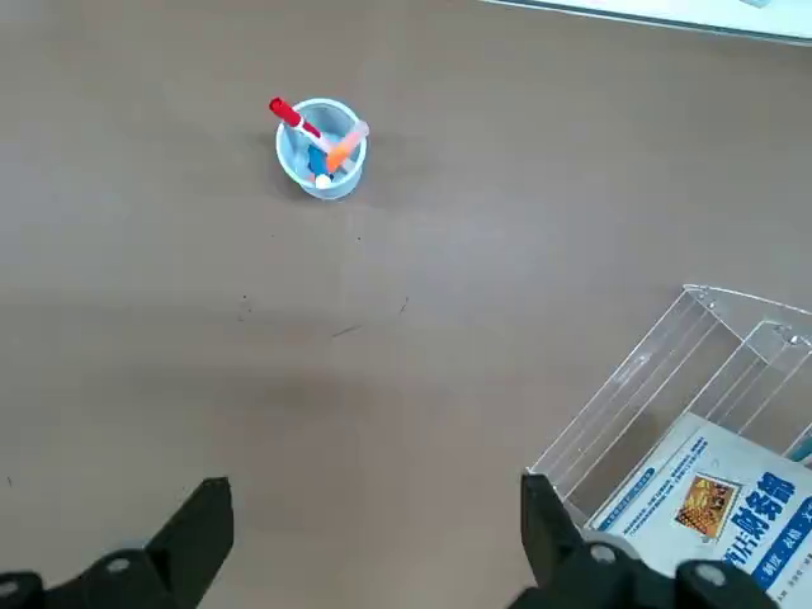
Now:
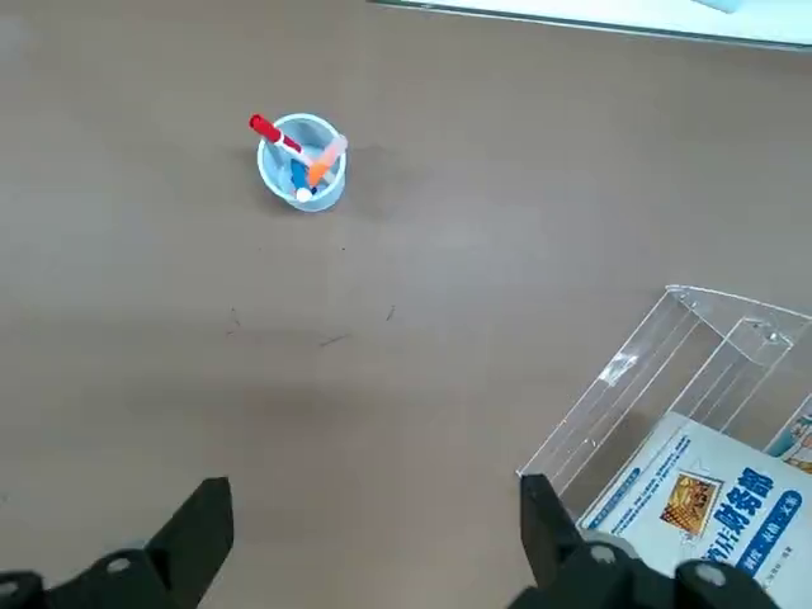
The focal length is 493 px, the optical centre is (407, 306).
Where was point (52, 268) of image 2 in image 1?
[66, 249]
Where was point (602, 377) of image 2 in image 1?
[615, 376]
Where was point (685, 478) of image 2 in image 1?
[702, 481]
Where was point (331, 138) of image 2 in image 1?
[352, 125]
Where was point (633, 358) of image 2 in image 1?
[648, 357]
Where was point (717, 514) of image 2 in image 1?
[735, 518]
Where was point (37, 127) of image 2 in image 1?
[54, 107]
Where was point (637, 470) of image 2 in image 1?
[651, 470]
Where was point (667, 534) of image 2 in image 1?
[682, 536]
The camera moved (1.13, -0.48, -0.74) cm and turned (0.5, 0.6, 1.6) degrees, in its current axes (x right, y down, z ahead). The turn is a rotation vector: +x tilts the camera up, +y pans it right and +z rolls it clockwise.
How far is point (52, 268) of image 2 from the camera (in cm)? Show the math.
In image 1: (66, 249)
Lens distortion: small
Corrected for the turn = (66, 249) rotated by (-0.5, -0.6, -1.6) degrees = (57, 263)
Parallax in x = 57 − 52 = 5 px, too small to triangulate
Depth ≈ 59.0 cm
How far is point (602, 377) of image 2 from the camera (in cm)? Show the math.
In image 1: (615, 376)
Lens distortion: small
Corrected for the turn = (615, 376) rotated by (-0.5, -0.6, -1.6) degrees = (611, 374)
Parallax in x = 611 − 602 = 9 px, too small to triangulate
Depth ≈ 63.6 cm
